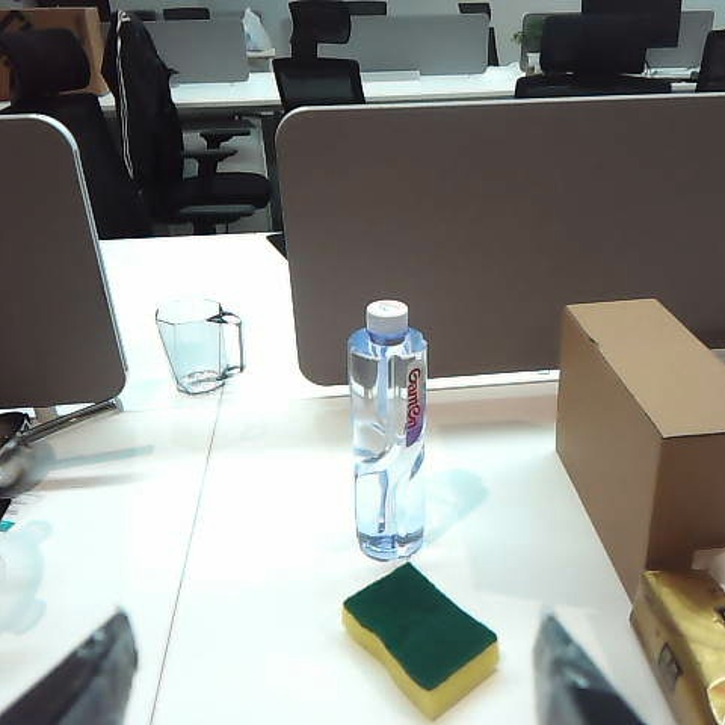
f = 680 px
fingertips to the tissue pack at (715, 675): 16.9 inches
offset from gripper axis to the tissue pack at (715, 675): right: 8.2 inches and down: 12.0 inches
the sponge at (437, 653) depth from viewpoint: 19.3 inches
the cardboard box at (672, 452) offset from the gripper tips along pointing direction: 12.8 inches
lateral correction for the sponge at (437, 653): right
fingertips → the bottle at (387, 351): 16.8 inches
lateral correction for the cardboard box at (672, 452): right
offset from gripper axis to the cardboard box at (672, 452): right: 7.7 inches and down: 8.0 inches
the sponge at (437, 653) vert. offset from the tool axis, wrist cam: down: 13.3 inches
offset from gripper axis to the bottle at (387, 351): left: 0.1 inches and down: 6.4 inches
